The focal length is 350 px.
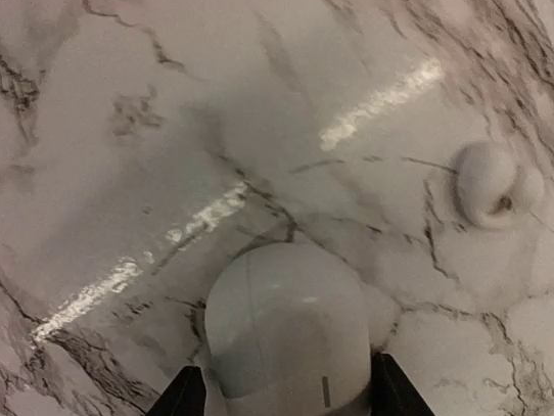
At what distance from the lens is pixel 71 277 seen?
96mm

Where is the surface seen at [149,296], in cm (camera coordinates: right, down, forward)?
(-3.7, 2.6, 9.6)

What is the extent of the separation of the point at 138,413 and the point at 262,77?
0.12 m

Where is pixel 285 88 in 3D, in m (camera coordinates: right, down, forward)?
(0.002, -0.031, 0.087)

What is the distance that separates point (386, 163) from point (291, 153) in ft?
0.08

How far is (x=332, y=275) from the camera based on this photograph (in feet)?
0.29

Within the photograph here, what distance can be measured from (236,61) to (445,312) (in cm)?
9.3

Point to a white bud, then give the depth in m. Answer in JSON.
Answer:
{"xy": [491, 183], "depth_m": 0.078}

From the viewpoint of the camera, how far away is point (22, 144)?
0.297 feet

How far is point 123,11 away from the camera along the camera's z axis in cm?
8.4

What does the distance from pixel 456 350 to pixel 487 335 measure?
0.01m

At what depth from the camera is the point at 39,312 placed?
0.324 feet

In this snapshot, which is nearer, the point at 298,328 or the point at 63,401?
the point at 298,328

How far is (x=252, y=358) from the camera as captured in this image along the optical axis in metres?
0.08

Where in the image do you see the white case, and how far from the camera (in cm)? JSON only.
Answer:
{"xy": [286, 319], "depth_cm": 8.0}

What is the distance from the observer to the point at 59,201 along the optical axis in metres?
0.09

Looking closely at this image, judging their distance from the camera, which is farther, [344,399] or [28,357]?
[28,357]

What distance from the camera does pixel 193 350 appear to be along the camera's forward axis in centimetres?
9.9

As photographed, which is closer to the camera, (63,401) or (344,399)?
(344,399)
